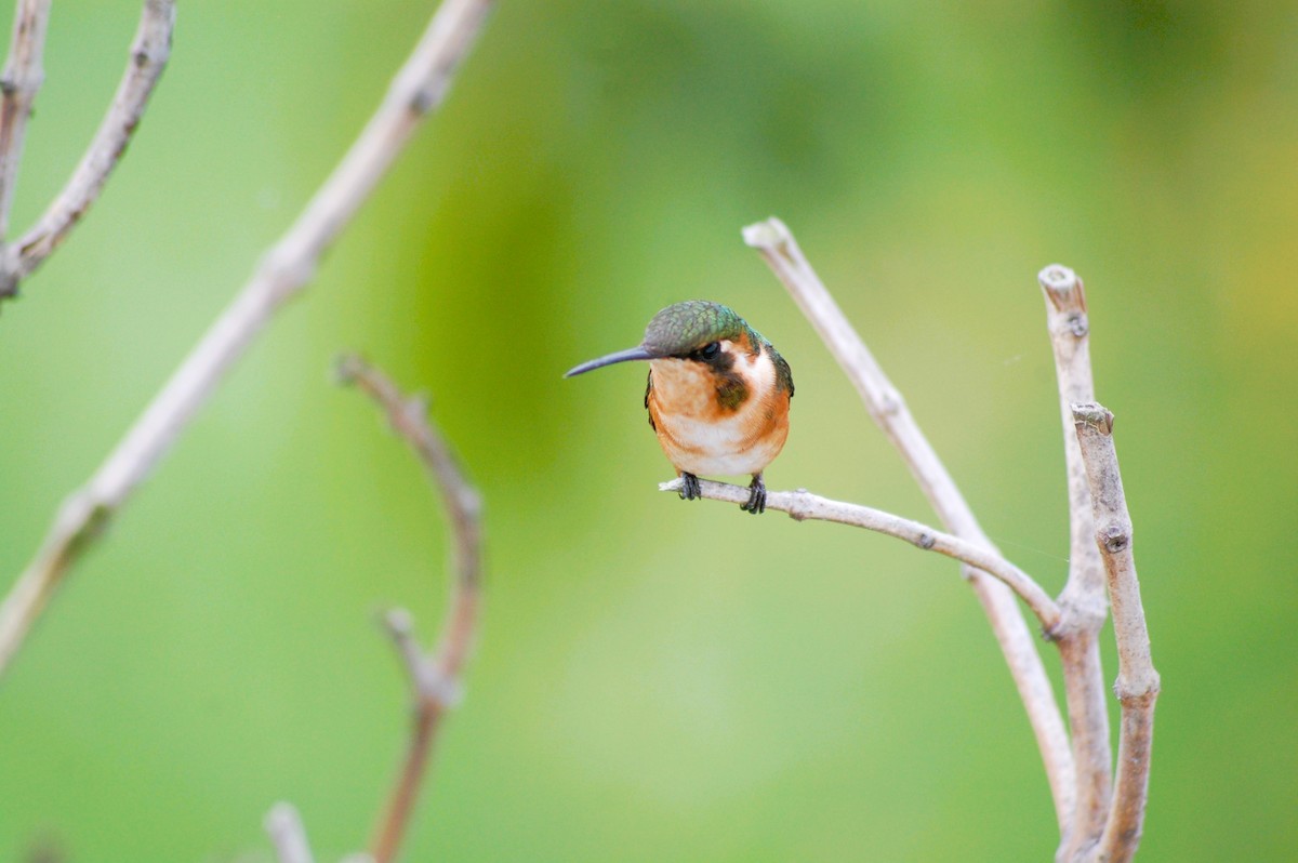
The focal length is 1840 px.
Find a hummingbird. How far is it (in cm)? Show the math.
Pixel: (712, 394)
Edges: (667, 307), (764, 510)
Apparent span = sqrt((764 - 667)^2 + (510 - 307)^2) = 225 px
Real span: about 4.1 cm
Depth = focal length * real span / apparent span = 1840 * 4.1 / 225 = 33.5 cm
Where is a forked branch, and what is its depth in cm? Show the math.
Pixel: (930, 488)
Edges: (775, 218), (1071, 810)
Apparent span = sqrt((1071 - 775)^2 + (810 - 218)^2) = 662 px
Real span: about 13.0 cm
Depth = focal length * real span / apparent span = 1840 * 13.0 / 662 = 36.1 cm
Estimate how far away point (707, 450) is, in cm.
34.0
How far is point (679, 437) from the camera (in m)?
0.339
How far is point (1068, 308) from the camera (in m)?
0.318
